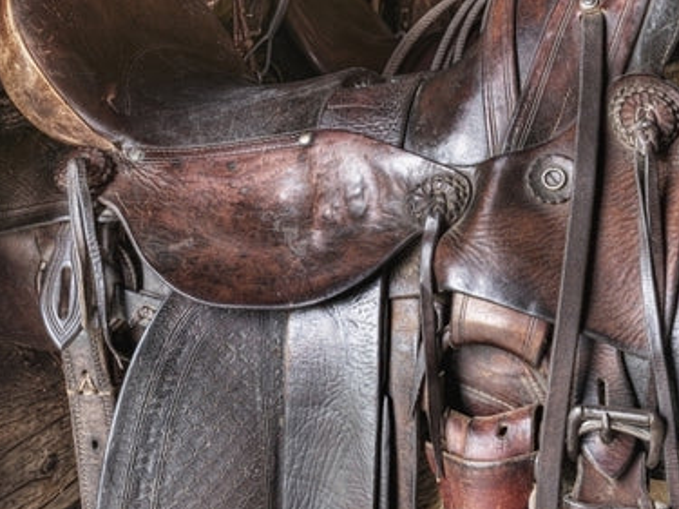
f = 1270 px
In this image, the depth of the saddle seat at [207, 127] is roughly 111.2 cm.
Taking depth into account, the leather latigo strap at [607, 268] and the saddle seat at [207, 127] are 36.1 cm apart.
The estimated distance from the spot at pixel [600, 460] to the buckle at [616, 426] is 2.8 cm.
